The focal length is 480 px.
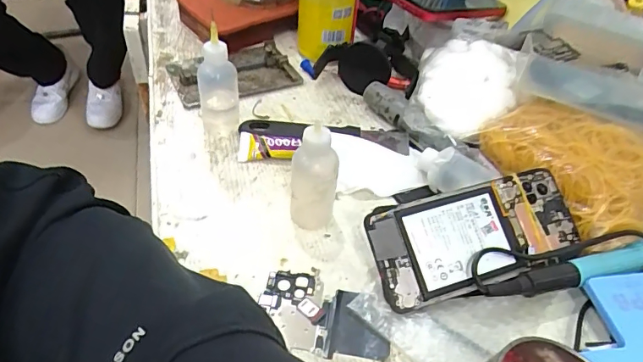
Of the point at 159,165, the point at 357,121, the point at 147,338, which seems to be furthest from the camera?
the point at 357,121

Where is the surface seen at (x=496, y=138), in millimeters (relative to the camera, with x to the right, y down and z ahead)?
(146, -35, 397)

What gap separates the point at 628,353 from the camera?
291 millimetres

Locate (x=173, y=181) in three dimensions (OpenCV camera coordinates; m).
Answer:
(-0.127, 0.001, 0.412)

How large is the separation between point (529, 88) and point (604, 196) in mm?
117

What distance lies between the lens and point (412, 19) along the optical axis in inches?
21.16

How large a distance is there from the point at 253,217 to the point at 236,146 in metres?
0.09

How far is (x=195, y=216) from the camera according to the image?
38.5 cm

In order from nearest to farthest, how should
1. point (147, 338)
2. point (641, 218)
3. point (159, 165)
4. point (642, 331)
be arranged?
point (147, 338) < point (642, 331) < point (641, 218) < point (159, 165)

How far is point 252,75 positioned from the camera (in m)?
0.54

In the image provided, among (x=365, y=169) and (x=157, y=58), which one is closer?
(x=365, y=169)

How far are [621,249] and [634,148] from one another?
0.263ft

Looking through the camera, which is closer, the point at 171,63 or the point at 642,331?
the point at 642,331

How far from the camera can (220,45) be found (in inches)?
16.03

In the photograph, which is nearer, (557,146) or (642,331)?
(642,331)

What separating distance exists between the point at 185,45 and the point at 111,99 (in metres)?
1.24

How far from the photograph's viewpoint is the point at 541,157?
0.38 metres

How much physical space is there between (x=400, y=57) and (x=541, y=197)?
0.800 feet

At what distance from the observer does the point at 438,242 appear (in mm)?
338

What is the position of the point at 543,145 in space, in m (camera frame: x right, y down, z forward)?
(0.176, -0.028, 0.378)

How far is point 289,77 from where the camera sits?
52.6 centimetres

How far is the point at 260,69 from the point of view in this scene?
535mm

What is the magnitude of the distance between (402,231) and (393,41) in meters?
0.27
